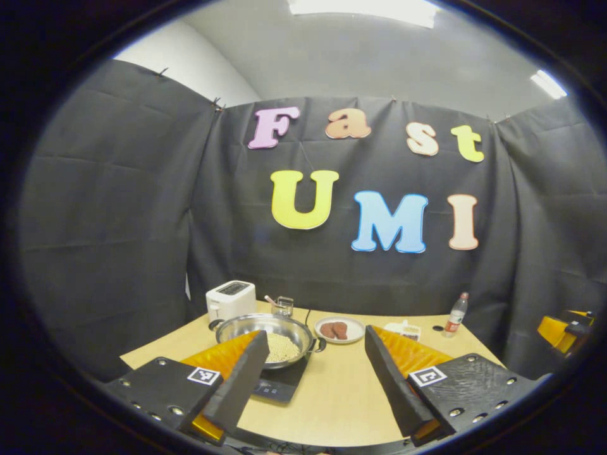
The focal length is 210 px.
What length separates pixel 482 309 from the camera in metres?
0.736

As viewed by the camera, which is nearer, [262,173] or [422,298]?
[422,298]

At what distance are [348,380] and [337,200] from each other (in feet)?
2.822

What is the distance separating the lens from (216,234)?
1.099 meters

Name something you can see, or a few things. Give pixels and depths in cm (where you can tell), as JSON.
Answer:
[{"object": "small glass holder", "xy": [284, 306]}, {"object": "steel pot", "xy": [268, 328]}, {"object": "black induction cooktop", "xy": [279, 383], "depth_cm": 36.7}, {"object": "white toaster", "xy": [229, 299], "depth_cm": 67.2}, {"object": "short dark handle", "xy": [320, 345]}]

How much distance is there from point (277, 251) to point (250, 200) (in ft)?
1.148

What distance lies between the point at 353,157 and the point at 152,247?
1.170 meters

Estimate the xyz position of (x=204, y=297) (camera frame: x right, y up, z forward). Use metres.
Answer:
(-0.632, -0.494, 1.095)

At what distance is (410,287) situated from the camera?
2.864 ft

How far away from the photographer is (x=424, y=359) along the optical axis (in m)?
0.074

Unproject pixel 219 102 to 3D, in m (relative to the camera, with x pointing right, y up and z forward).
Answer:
(-0.697, 1.148, 1.230)

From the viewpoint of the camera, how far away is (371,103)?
3.033ft

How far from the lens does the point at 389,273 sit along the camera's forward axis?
90.2 cm

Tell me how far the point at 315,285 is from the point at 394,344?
91.7 cm

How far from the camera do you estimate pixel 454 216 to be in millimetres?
821

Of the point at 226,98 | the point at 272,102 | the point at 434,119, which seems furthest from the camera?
the point at 226,98

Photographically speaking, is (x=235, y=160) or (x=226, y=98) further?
(x=226, y=98)

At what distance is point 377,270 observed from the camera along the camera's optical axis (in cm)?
91.7
